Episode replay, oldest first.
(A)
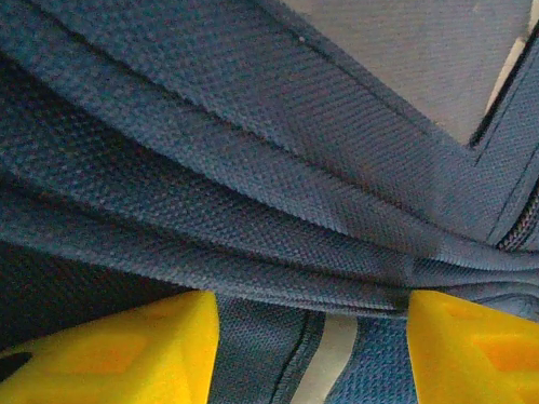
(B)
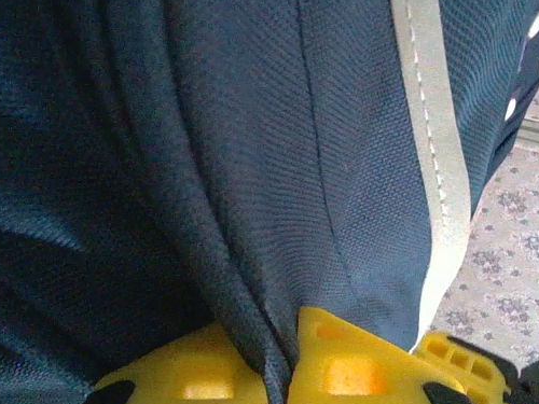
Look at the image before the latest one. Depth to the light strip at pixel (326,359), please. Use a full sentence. The light strip at pixel (326,359) appears at a camera distance of 104 millimeters.
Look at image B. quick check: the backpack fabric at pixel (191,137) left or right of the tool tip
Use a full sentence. To center on the backpack fabric at pixel (191,137), the arm must translate left.
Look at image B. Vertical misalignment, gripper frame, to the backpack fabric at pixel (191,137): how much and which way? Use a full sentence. In the gripper frame, the vertical correction needed to align with the backpack fabric at pixel (191,137) is 48 millimeters up.
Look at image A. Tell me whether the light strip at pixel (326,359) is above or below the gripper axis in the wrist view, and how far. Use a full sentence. The TCP, moving up or down in the tool frame to center on the light strip at pixel (326,359), needs to go 19 millimeters down.
